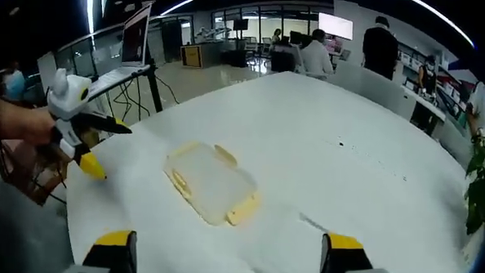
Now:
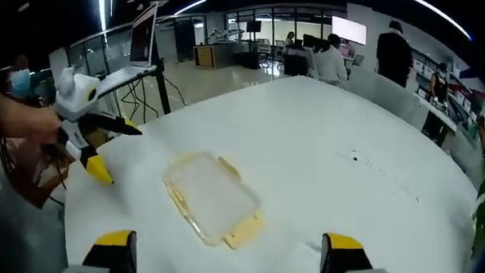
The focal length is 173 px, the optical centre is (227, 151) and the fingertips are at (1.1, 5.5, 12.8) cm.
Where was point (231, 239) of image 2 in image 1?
[232, 216]
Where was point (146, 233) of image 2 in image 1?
[148, 223]
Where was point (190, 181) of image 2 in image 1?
[191, 167]
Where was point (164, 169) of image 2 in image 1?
[162, 160]
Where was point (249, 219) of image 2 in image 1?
[247, 199]
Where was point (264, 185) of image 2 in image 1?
[258, 169]
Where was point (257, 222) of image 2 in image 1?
[255, 202]
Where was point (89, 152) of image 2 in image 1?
[82, 149]
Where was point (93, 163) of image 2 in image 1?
[87, 160]
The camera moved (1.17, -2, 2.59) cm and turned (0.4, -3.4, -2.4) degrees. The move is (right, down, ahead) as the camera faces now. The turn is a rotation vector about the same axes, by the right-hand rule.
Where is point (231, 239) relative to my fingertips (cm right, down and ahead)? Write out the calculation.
In image 1: (232, 216)
Lens distortion: too large to triangulate
Depth by eye ~ 20.3 cm
Right of the camera ~ 0.5 cm
Down from the camera ~ 11.5 cm
From the fingertips = (right, down, depth) - fingertips = (0.5, 11.5, 20.3) - (1.1, 5.5, 12.8) = (-0.6, 6.0, 7.5) cm
Is that point where the fingertips would close? no
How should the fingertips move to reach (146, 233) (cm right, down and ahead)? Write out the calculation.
In image 1: (148, 223)
Lens distortion: too large to triangulate
Depth by eye ~ 21.7 cm
Right of the camera ~ -12.1 cm
Down from the camera ~ 12.3 cm
From the fingertips = (right, down, depth) - fingertips = (-12.1, 12.3, 21.7) - (1.1, 5.5, 12.8) = (-13.2, 6.8, 8.9) cm
Is that point where the fingertips would close? no
